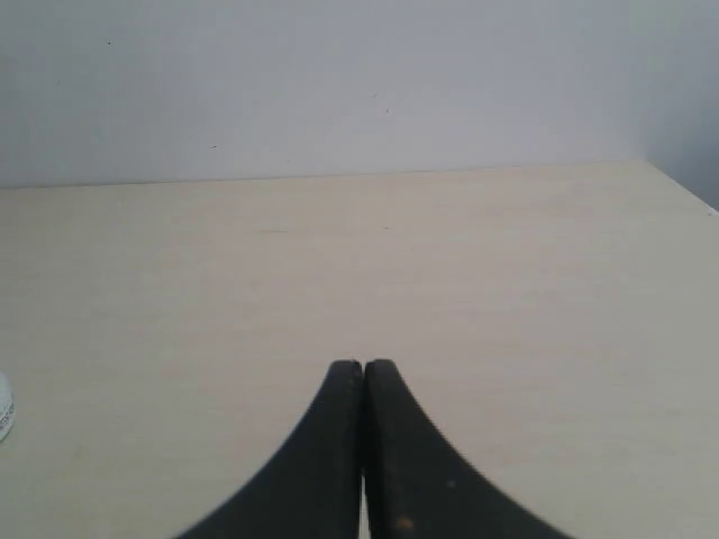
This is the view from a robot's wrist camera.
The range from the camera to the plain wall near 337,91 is 25.0 inches.
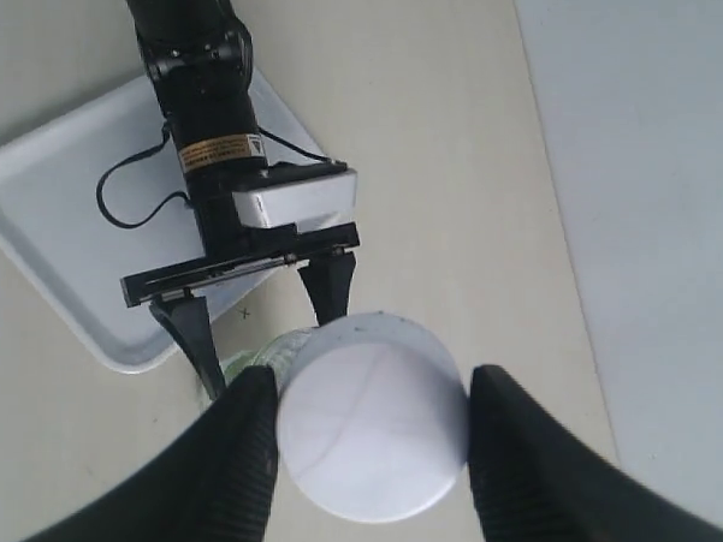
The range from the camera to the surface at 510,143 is 26.4 inches.
